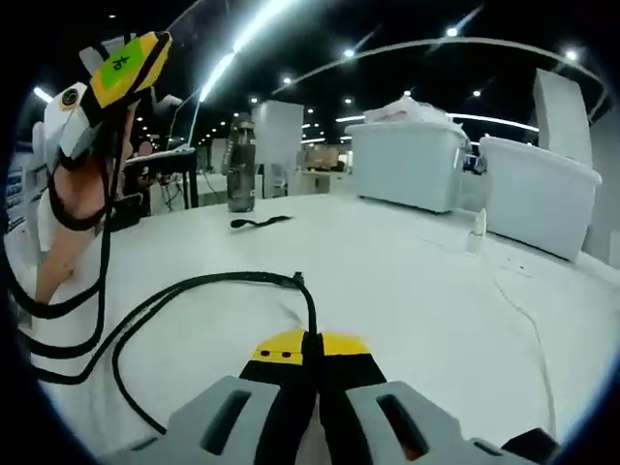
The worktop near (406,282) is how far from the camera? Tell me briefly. 7.9 in.
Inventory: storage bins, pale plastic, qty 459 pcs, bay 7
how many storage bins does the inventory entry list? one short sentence The entry lists 459 pcs.
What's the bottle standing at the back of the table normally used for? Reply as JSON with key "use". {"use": "holding drinks"}
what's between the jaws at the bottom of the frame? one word cord
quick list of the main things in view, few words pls white table, bottle, pale bins, black cord, grippers
